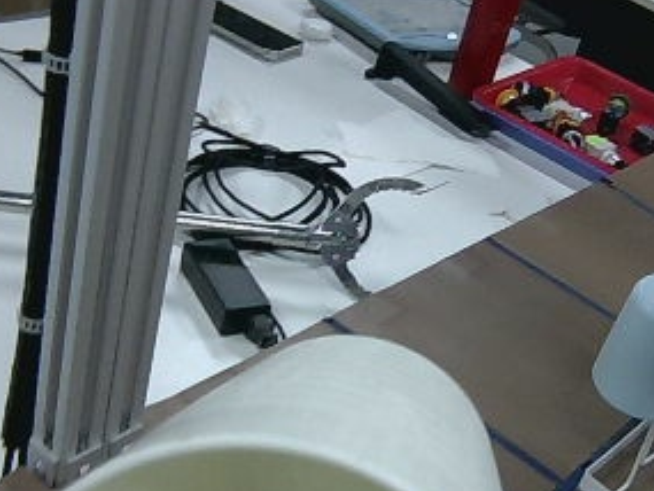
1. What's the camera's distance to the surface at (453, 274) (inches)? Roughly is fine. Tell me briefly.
Close to 38 inches.
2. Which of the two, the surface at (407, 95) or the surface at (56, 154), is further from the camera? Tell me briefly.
The surface at (407, 95) sits farther back.
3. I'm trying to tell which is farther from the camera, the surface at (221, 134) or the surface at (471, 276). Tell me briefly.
The surface at (221, 134) sits farther back.
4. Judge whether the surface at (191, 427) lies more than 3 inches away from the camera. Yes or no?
yes
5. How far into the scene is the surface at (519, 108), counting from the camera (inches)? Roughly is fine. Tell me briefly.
Approximately 58 inches.
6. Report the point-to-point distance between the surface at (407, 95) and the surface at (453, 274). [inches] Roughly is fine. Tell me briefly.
Approximately 23 inches.
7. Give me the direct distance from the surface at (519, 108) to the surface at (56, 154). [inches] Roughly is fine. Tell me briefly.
About 40 inches.
